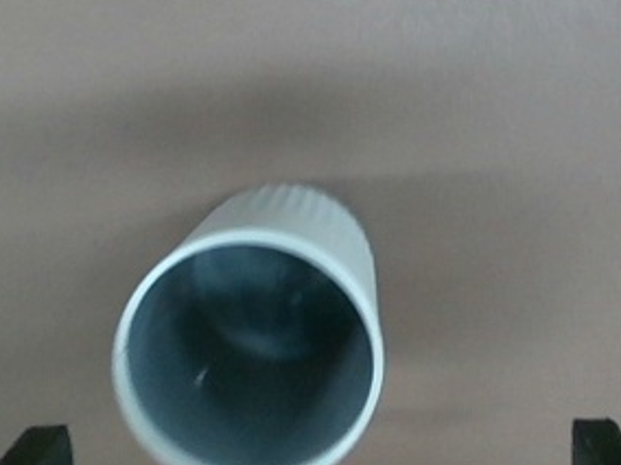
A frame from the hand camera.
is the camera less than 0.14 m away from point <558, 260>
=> no
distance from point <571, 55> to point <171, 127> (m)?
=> Roughly 0.163 m in a straight line.
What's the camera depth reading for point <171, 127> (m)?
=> Roughly 0.345 m.
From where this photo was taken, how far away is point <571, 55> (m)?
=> The depth is 0.324 m.
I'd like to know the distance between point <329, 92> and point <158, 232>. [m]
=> I get 0.091 m.
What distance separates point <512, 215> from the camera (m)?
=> It's about 0.342 m away.
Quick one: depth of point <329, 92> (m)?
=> 0.336 m.
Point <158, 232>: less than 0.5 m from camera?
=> yes
